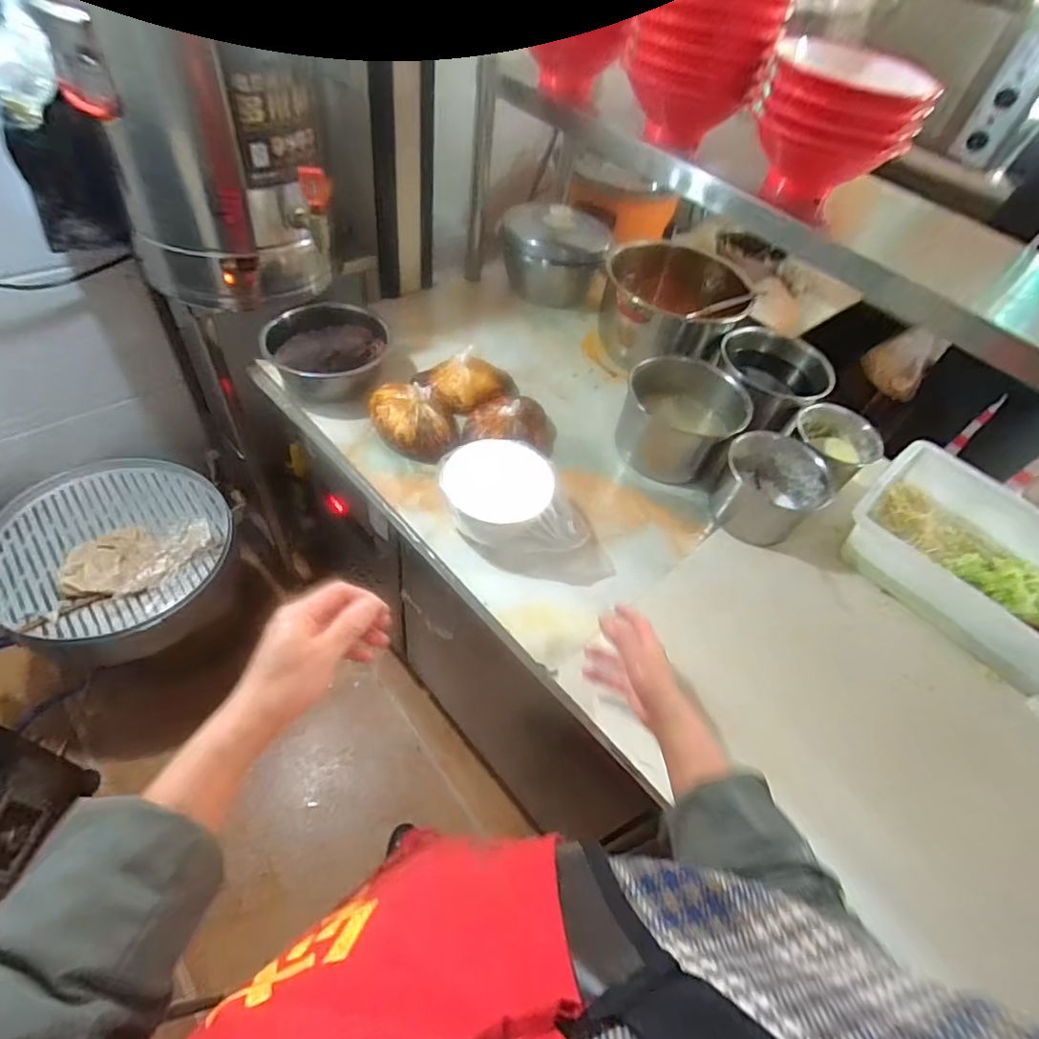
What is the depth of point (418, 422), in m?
0.867
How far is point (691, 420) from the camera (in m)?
0.858
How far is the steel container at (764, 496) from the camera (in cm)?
88.2
